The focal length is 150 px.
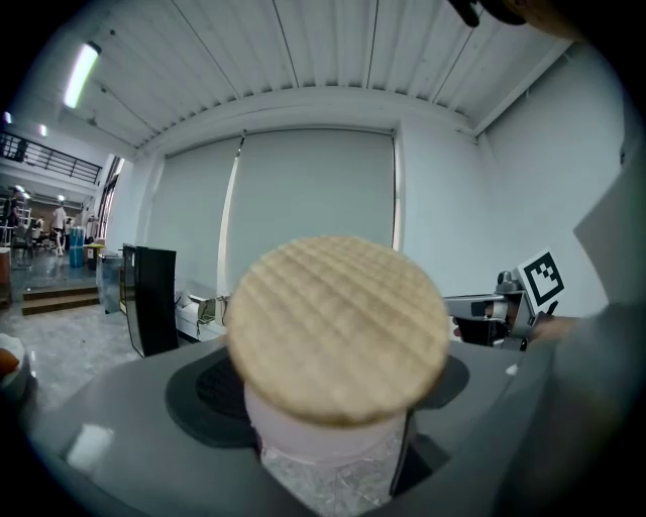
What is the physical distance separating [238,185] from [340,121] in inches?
51.64

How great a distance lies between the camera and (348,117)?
1.237 metres

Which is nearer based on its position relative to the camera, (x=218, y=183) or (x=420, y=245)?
(x=420, y=245)

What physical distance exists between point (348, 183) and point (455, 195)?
1000 millimetres

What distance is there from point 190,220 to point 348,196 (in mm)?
1935

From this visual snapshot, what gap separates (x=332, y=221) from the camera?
135.9 centimetres

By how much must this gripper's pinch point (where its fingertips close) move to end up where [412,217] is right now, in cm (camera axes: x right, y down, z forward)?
(70.9, -37.4, 98.5)

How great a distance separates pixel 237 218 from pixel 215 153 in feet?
3.516

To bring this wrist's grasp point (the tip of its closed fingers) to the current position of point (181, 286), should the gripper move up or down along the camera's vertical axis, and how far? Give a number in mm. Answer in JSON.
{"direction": "down", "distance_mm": 322}

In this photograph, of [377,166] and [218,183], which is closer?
[377,166]

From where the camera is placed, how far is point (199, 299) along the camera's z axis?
1530mm

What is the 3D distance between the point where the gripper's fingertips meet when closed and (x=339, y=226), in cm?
129.4

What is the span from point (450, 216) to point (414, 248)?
47.3 cm

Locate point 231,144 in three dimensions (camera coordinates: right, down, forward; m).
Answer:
(-1.151, -1.432, 1.498)

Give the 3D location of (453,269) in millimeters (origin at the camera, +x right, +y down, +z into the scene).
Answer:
(1110, 97, 1055)

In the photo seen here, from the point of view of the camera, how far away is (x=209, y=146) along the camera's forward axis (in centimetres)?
153.9

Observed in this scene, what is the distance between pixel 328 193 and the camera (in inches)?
53.76

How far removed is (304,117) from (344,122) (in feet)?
1.435

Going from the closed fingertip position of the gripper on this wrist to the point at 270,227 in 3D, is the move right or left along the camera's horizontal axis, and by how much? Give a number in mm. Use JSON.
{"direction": "left", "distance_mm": 521}

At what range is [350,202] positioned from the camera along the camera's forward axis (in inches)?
52.82

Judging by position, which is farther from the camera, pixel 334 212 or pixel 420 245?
pixel 334 212

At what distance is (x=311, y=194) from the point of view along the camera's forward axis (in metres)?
1.384

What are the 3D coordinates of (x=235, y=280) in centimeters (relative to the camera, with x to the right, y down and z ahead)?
(-91.7, 23.9, 147.4)

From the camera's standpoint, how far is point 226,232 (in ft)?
4.886

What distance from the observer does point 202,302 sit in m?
1.259
